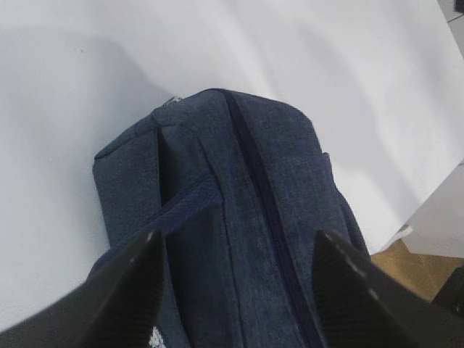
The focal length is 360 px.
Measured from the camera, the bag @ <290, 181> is twenty-two centimetres away.
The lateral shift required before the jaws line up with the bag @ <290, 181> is three centimetres right.
